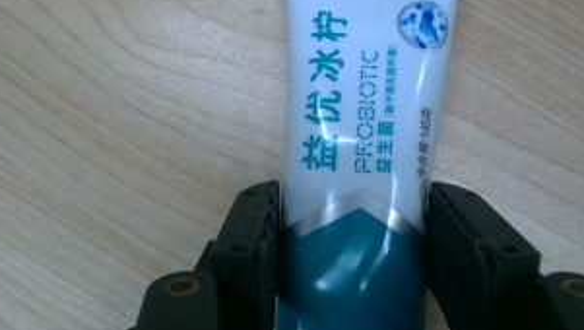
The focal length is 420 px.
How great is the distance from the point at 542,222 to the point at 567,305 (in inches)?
2.08

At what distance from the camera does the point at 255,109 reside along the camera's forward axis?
115 millimetres

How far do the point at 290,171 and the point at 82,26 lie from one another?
78mm

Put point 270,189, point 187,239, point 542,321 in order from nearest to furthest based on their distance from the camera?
point 542,321 → point 270,189 → point 187,239

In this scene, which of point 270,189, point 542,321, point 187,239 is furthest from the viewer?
point 187,239

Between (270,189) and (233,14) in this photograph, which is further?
(233,14)

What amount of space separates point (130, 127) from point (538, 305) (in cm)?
10.4

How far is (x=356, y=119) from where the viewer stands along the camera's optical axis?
0.310 ft

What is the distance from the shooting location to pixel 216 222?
0.371ft

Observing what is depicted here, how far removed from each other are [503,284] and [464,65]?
0.07 meters

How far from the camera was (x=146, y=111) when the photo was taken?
0.385 ft

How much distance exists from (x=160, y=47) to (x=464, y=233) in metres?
0.09

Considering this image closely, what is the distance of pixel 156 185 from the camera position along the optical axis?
0.379 feet

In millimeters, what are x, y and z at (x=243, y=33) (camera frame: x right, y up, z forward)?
(-13, 35, 117)

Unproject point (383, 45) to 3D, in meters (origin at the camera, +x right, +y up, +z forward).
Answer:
(0.021, 0.027, 0.097)

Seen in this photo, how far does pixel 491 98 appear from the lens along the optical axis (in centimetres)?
10.9

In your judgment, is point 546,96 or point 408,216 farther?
point 546,96

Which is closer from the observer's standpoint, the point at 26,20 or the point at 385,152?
the point at 385,152

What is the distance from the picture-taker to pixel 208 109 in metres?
0.12

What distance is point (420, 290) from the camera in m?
0.08

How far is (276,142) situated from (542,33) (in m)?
0.08

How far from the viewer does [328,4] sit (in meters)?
0.10

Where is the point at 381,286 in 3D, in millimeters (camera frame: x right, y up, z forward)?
(17, -23, 77)
